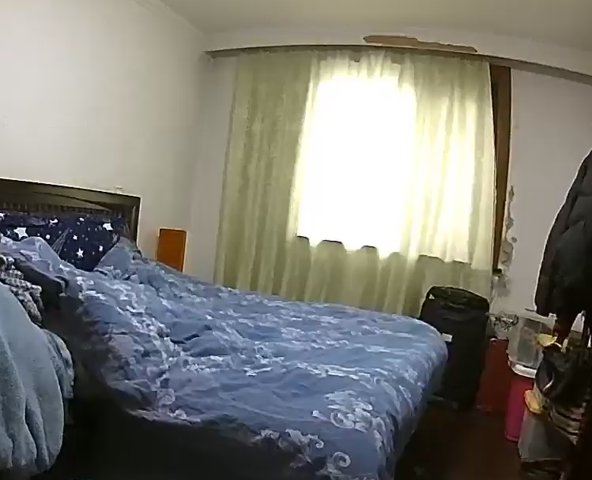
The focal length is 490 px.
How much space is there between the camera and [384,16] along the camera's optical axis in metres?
3.213

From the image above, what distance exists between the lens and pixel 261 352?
3.983 ft

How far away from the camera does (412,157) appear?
11.083 ft

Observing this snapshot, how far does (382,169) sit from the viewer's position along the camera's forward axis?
135.73 inches

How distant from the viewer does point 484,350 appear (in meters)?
2.880

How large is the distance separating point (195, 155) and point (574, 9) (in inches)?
120.15

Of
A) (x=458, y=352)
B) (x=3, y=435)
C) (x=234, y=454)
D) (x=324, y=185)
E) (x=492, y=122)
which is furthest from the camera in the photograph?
(x=324, y=185)

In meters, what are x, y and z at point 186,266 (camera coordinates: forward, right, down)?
(3.887, -0.885, 0.206)

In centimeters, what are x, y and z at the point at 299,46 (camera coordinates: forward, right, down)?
(368.4, 6.3, -156.2)

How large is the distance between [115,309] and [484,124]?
3006 millimetres

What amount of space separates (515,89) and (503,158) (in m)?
0.555

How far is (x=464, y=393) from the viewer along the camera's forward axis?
2.839 meters

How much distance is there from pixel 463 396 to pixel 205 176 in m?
2.550

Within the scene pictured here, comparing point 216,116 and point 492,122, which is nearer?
point 492,122

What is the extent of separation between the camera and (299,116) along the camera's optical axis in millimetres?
3671

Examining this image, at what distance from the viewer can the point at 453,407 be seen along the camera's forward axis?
9.420ft

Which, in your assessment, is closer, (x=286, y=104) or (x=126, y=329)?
(x=126, y=329)

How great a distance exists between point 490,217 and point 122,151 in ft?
8.239

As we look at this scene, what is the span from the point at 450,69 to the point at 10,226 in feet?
9.929

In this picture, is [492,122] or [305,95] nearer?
[492,122]

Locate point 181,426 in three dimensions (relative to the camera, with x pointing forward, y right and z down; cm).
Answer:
(80.5, -20.4, 33.2)

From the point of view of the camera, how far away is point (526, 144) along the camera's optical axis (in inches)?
124.39

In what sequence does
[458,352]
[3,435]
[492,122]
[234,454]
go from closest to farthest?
[3,435], [234,454], [458,352], [492,122]
